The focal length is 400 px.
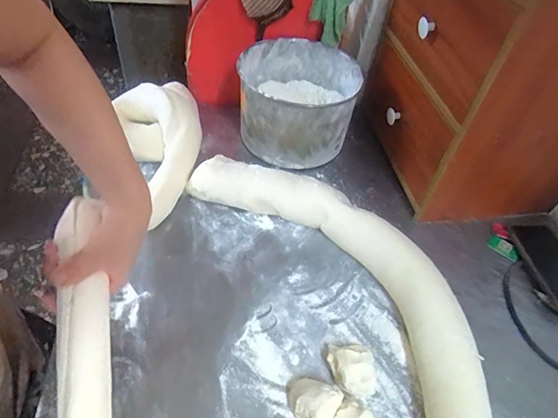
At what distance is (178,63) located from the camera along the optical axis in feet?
4.384

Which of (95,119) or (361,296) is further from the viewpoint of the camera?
(361,296)

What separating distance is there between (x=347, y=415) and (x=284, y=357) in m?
0.101

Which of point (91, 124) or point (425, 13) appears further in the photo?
point (425, 13)

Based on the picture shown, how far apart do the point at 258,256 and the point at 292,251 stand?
0.053 metres

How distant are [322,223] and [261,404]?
0.266 metres

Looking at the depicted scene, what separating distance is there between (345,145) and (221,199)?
31.1 centimetres

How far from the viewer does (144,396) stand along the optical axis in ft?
1.467

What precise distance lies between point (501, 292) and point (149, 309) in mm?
504

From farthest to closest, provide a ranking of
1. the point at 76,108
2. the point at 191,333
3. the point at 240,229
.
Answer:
the point at 240,229 → the point at 191,333 → the point at 76,108

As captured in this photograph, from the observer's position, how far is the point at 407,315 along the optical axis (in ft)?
1.752

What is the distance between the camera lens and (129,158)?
430 millimetres

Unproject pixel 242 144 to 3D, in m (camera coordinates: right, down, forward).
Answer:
(-0.068, -0.122, 0.748)

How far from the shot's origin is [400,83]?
0.690 m

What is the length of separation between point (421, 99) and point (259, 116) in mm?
260

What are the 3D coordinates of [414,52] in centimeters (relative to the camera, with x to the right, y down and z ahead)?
(22.0, -25.3, 64.0)

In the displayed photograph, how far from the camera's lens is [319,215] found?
23.74 inches

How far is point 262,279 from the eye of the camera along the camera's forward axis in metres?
0.561

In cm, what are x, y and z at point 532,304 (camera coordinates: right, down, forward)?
(36.8, 13.9, 57.2)

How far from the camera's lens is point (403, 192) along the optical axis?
2.272 feet

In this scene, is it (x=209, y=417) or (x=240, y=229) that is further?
(x=240, y=229)

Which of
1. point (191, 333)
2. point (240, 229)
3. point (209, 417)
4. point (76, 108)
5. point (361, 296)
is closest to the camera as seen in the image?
point (76, 108)

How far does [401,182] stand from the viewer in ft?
2.266
